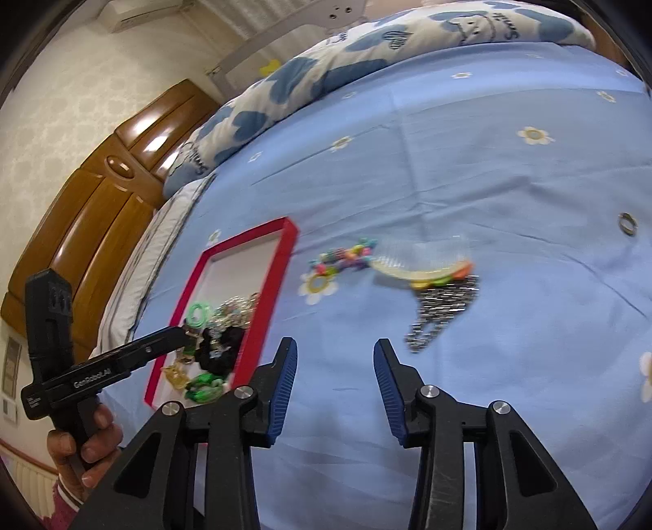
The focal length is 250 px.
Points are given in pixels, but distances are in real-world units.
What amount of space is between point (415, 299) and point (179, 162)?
110.4cm

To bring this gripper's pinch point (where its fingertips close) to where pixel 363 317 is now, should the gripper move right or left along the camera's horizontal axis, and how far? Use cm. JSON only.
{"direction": "right", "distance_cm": 2.6}

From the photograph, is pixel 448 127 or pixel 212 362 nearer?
pixel 212 362

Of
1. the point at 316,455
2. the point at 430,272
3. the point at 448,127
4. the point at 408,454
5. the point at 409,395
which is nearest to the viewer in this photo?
the point at 409,395

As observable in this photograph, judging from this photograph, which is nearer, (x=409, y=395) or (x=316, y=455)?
(x=409, y=395)

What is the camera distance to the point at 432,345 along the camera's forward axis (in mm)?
166

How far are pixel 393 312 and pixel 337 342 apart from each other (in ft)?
0.173

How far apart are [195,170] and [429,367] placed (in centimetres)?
104.8

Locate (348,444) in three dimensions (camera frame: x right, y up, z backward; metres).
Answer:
(0.012, -0.116, -0.151)

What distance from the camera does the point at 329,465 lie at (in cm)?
14.5

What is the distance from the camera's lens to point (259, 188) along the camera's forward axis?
0.492 metres

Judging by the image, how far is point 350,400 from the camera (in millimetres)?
172

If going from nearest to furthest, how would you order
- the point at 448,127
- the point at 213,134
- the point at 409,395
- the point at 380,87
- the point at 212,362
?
the point at 409,395
the point at 212,362
the point at 448,127
the point at 380,87
the point at 213,134

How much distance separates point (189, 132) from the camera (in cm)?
113.5

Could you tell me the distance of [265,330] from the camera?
252 mm

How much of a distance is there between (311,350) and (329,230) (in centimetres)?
14.9

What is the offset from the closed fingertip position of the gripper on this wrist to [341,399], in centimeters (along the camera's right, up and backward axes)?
(0.7, -5.4, -4.7)

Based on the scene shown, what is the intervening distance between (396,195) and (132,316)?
27.08 inches

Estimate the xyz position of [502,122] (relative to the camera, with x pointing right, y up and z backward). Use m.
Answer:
(0.240, 0.221, -0.239)

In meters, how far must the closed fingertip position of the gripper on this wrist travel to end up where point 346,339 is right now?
0.079

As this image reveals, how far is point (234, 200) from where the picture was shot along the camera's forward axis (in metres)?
0.538

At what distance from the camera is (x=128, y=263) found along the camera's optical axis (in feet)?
2.416

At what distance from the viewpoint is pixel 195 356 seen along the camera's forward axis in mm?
269

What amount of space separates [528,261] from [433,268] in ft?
0.271

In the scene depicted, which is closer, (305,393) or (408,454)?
(408,454)

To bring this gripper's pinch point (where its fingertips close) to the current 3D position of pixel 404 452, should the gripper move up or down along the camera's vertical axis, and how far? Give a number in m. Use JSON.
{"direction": "down", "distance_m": 0.074}

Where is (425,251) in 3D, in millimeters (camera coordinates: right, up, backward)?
(84, 26, -213)
